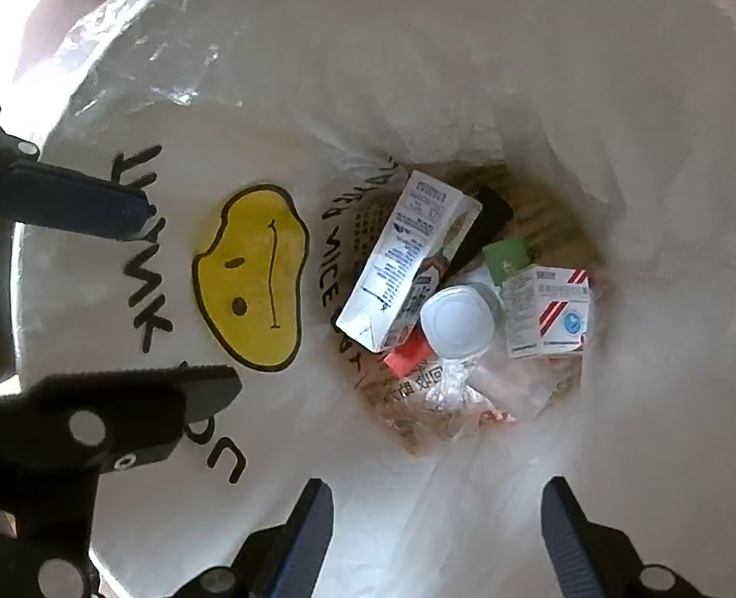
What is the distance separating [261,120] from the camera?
188 mm

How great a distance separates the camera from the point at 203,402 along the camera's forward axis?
10.3cm

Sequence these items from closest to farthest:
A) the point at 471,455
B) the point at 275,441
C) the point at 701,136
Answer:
the point at 701,136 → the point at 275,441 → the point at 471,455

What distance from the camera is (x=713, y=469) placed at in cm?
9.1

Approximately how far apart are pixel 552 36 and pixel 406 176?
0.591 feet

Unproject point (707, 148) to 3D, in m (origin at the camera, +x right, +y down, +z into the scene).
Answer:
(0.084, -0.044, 0.093)

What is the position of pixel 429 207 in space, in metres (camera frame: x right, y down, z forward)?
(0.038, -0.059, 0.292)

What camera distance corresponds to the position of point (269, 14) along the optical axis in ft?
0.421

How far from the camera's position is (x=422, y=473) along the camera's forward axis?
0.279 metres

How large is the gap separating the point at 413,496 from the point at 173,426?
0.198 m

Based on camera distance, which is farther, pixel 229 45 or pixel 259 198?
pixel 259 198

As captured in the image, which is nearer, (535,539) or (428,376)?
(535,539)

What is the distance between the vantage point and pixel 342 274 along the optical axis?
330mm

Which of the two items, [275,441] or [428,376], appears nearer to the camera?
[275,441]

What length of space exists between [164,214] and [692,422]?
0.220 metres

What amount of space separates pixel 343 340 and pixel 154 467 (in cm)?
17.6

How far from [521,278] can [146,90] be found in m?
0.243

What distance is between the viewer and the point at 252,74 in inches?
6.09

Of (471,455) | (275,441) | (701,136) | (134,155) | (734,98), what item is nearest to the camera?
(734,98)

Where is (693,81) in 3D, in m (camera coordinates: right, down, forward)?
(0.071, -0.055, 0.081)

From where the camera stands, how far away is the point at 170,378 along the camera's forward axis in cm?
9.2

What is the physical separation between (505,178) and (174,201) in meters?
0.214

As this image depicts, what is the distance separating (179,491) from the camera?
17.8cm
